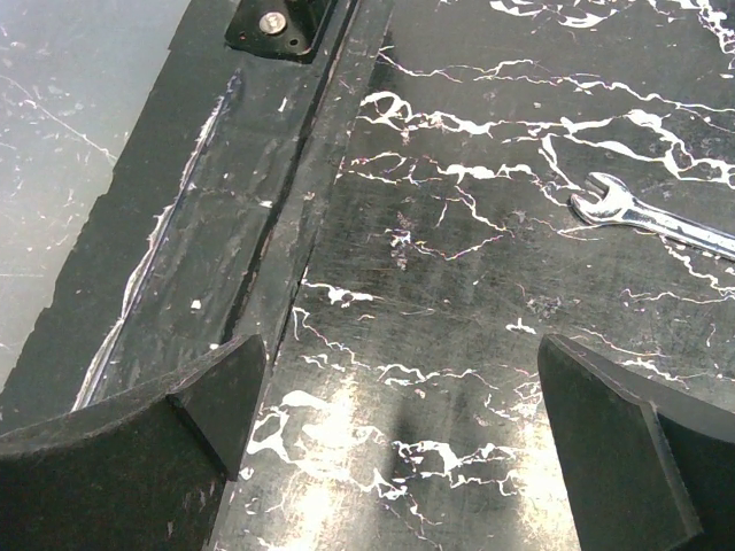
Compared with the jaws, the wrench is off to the right.
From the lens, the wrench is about 12 inches away.
